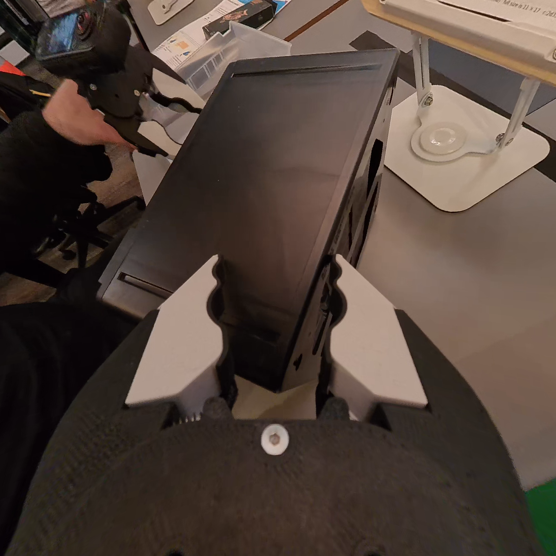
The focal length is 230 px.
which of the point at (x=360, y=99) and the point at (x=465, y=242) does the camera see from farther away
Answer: point at (x=465, y=242)
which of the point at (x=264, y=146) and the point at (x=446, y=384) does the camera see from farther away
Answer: point at (x=264, y=146)
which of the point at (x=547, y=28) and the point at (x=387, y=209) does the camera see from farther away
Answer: point at (x=387, y=209)
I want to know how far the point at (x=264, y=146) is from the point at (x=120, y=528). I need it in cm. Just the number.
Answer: 19.8
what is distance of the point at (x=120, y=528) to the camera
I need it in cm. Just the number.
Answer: 3.8
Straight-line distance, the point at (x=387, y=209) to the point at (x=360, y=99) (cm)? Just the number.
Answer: 22.2
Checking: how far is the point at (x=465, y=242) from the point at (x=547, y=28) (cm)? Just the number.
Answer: 20.1
